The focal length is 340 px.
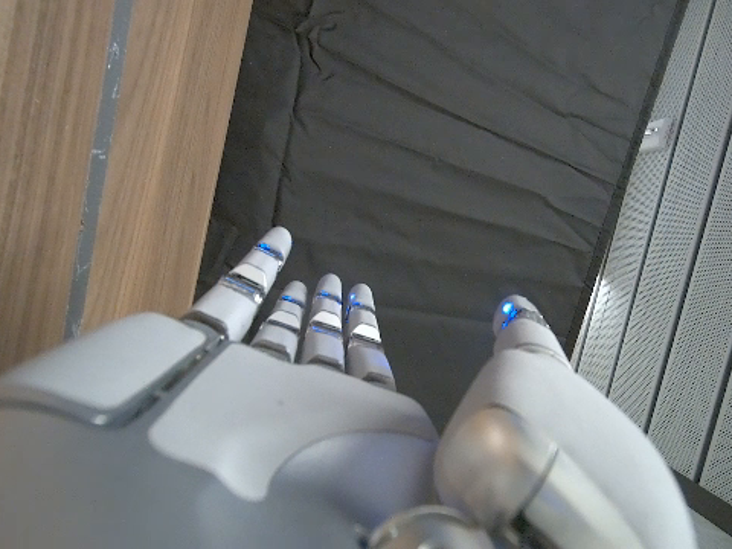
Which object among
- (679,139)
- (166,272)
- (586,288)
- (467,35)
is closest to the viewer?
(166,272)

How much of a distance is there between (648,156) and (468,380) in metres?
1.469

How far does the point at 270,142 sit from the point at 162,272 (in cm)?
29.1

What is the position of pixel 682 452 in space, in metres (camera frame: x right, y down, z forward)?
(1.120, 0.580, 1.105)

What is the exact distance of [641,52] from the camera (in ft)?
2.425

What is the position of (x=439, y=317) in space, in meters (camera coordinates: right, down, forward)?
(0.162, 0.087, 0.716)

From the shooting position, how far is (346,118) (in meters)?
0.611

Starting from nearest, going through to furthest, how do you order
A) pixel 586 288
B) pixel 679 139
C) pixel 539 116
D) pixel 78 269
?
pixel 78 269 → pixel 539 116 → pixel 586 288 → pixel 679 139

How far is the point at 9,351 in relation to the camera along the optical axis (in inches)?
7.90

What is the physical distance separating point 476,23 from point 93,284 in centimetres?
73.8

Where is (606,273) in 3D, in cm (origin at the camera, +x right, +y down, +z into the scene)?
(116.0, -0.3, 154.9)

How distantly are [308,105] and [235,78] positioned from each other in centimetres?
14.3

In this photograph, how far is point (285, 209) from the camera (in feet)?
1.967

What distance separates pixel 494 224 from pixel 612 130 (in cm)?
35.8

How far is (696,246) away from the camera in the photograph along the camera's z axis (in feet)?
3.980

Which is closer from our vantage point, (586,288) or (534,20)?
(534,20)

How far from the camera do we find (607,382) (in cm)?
142.6

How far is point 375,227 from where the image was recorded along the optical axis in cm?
65.2

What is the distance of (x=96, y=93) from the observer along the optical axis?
0.738 ft

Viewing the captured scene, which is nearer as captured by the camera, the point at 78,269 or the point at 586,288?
the point at 78,269

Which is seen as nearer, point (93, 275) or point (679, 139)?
point (93, 275)

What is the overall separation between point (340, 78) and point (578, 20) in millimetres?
547

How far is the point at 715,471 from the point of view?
100.6 cm
